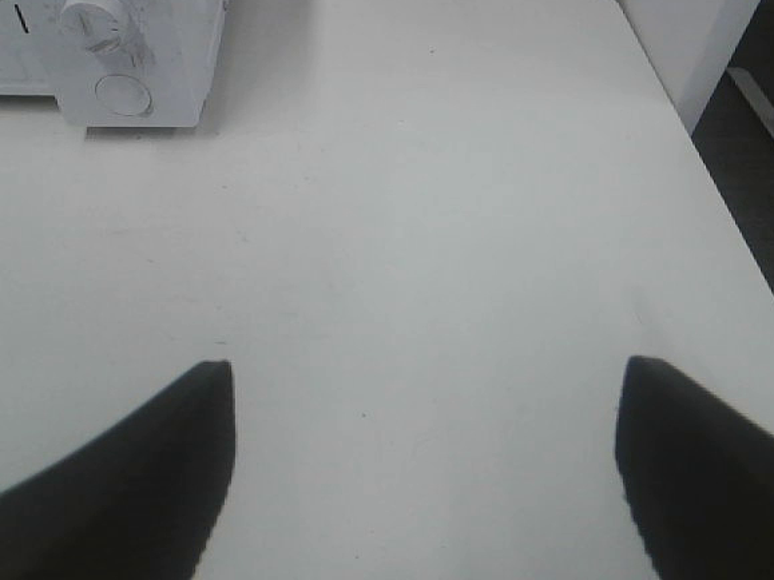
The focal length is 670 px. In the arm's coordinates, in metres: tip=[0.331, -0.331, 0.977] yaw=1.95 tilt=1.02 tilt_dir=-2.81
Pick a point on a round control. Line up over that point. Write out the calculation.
Round control: at (94, 18)
Spot straight below the gripper: below the image
Gap right in the image: about -0.187 m
Gap up in the image: about 0.311 m
Image right, in the arm's axes = (cos(yaw), sin(yaw)) = (cos(1.95), sin(1.95)) = (-0.370, 0.929)
Image up, in the arm's axes = (-sin(yaw), cos(yaw)) = (-0.929, -0.370)
Move = gap right * image right + gap up * image up = -0.187 * (-0.370, 0.929) + 0.311 * (-0.929, -0.370) = (-0.220, -0.289) m
Target = tip + move = (0.331, -0.331) + (-0.220, -0.289) = (0.111, -0.620) m
Distance to move = sqrt((-0.220)^2 + (-0.289)^2) = 0.363 m
Lined up before the move (within 0.02 m)? 0.363 >= 0.02, so no
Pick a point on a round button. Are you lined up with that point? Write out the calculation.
Round button: at (120, 92)
Spot straight below the gripper: below the image
Gap right in the image: about -0.191 m
Gap up in the image: about 0.323 m
Image right, in the arm's axes = (cos(yaw), sin(yaw)) = (cos(1.95), sin(1.95)) = (-0.370, 0.929)
Image up, in the arm's axes = (-sin(yaw), cos(yaw)) = (-0.929, -0.370)
Move = gap right * image right + gap up * image up = -0.191 * (-0.370, 0.929) + 0.323 * (-0.929, -0.370) = (-0.229, -0.297) m
Target = tip + move = (0.331, -0.331) + (-0.229, -0.297) = (0.102, -0.628) m
Distance to move = sqrt((-0.229)^2 + (-0.297)^2) = 0.375 m
Lined up (within 0.02 m)? 0.375 >= 0.02, so no
